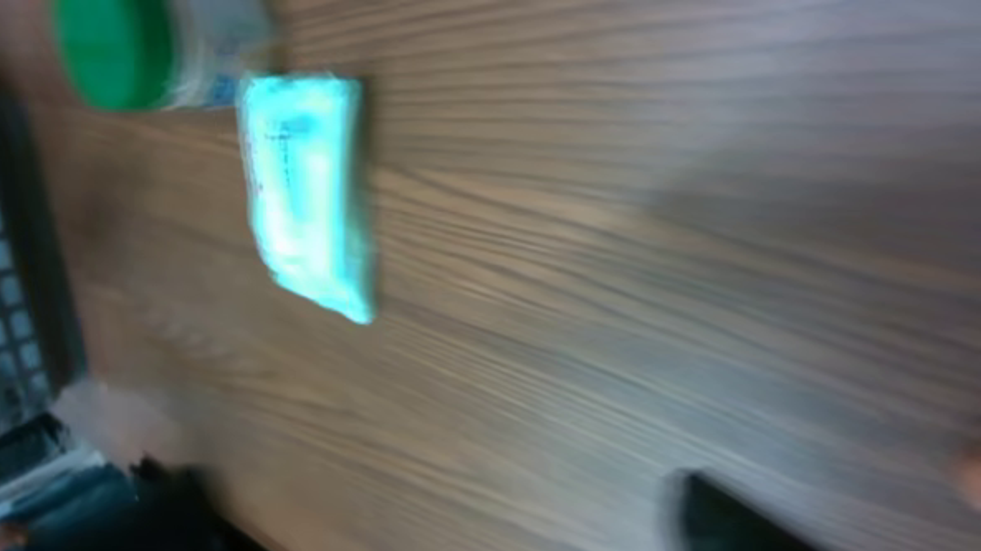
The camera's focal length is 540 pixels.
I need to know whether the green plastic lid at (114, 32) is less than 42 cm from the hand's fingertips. yes
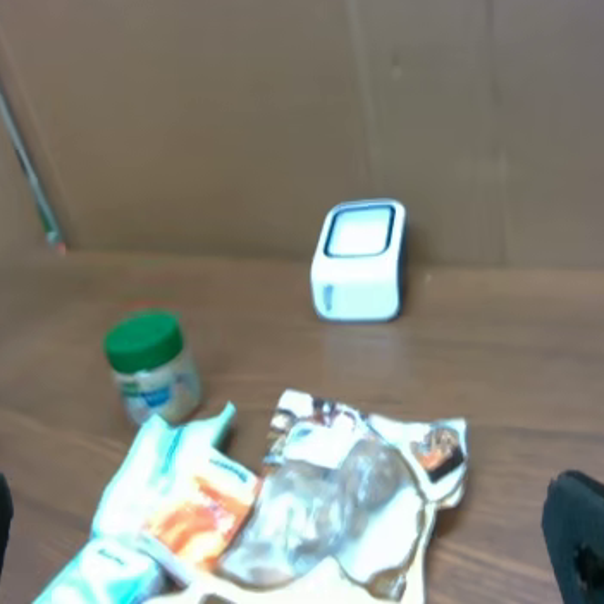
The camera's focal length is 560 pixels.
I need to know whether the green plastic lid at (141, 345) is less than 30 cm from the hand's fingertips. no
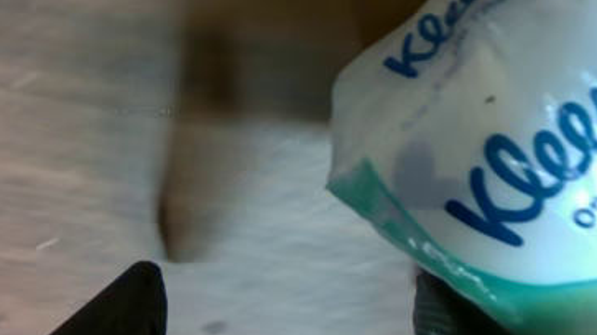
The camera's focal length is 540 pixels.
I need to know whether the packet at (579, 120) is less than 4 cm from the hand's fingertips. no
